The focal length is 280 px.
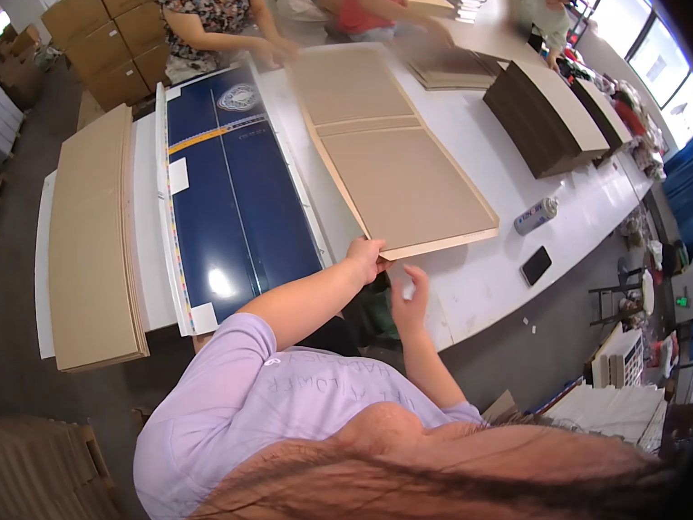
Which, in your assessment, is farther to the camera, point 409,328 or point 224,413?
point 409,328

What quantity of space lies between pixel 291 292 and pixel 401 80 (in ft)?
3.093

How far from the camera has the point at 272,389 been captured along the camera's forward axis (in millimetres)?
265

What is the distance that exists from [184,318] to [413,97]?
3.334 feet

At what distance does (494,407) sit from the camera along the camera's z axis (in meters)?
1.153

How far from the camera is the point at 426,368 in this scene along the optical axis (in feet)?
1.591

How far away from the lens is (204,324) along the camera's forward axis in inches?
23.99

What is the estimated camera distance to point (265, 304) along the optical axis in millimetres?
383

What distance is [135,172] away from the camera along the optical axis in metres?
0.689

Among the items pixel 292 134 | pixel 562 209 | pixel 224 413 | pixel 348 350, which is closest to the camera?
pixel 224 413

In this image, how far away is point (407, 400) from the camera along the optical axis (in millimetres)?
306

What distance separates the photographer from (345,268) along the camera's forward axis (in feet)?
1.523

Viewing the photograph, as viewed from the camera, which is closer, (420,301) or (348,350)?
(420,301)

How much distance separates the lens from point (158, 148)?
0.668m

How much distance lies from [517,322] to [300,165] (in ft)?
4.795

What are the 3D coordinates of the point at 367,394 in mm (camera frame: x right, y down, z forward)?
(30, 161, 308)

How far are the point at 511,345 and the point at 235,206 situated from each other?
1632mm

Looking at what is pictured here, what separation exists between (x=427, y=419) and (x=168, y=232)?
0.711 metres

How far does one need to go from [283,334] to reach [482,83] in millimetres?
1369

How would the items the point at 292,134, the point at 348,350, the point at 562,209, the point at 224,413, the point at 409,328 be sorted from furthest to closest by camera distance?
the point at 562,209, the point at 292,134, the point at 348,350, the point at 409,328, the point at 224,413

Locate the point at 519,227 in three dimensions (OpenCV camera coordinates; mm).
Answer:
(558, -99, 764)

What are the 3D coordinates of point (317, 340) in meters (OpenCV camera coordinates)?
(-0.066, 0.191, 0.637)
